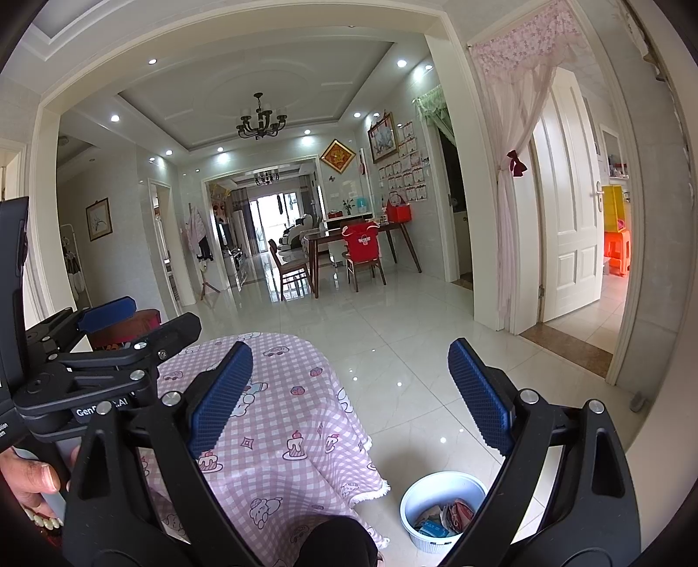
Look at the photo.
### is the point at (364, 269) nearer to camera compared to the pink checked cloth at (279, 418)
no

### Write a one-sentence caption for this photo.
Black grippers with blue pads are held up in a bright, tiled home with a dining area in the background.

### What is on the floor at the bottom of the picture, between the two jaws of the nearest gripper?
It is a light-coloured round bin with some rubbish-like items inside.

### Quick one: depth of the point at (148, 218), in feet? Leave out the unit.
8.5

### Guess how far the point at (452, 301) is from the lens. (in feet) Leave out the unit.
7.7

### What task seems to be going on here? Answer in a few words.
Possibly getting ready to handle household items

